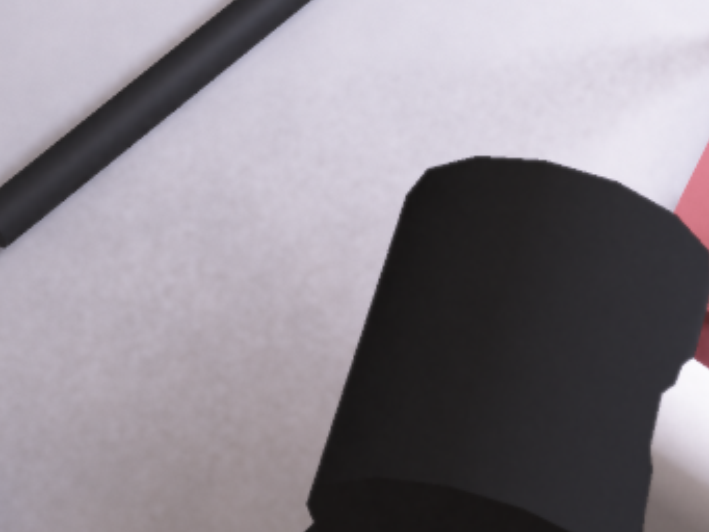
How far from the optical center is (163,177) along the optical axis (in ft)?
4.50

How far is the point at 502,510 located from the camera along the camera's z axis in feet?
2.48

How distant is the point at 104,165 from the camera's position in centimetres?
135.8

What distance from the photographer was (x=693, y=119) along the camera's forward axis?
55.49 inches

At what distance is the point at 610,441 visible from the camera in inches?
30.28

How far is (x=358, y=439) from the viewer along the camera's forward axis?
2.546 ft

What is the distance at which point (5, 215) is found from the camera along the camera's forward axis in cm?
133.0
